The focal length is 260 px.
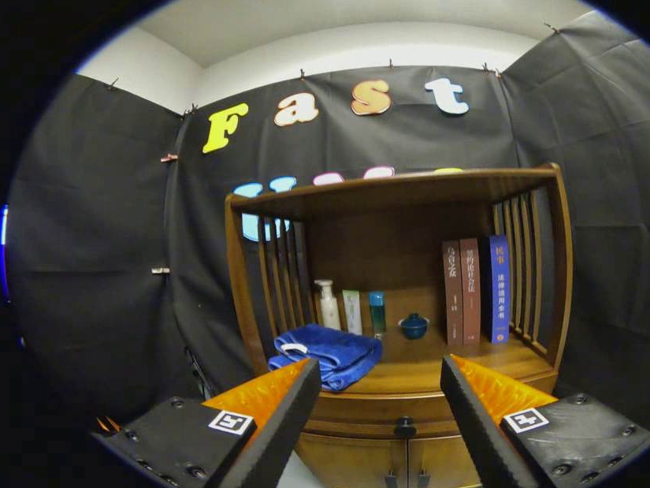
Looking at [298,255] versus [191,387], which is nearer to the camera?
[298,255]

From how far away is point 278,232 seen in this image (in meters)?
0.636

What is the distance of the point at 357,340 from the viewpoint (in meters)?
0.470

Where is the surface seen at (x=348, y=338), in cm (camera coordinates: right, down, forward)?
(4.1, 21.7, 48.5)

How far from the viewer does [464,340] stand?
18.22 inches

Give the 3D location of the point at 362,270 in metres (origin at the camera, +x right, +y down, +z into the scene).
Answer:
(0.104, 0.085, 0.707)

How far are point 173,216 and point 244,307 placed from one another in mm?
1076

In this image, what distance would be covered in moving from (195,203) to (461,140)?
1.316 metres

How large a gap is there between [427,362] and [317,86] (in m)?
1.454

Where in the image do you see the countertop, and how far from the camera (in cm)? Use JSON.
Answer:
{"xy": [422, 363], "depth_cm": 42.0}

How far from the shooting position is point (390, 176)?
34.6 cm

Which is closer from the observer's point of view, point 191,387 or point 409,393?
point 409,393

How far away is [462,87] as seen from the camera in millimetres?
960

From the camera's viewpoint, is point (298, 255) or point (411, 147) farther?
point (411, 147)

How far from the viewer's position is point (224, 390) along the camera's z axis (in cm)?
119.0

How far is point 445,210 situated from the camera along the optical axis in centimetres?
63.3

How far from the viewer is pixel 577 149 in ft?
1.765

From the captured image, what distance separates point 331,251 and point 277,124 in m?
0.883

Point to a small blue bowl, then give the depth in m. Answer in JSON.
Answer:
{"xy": [414, 325], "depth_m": 0.541}
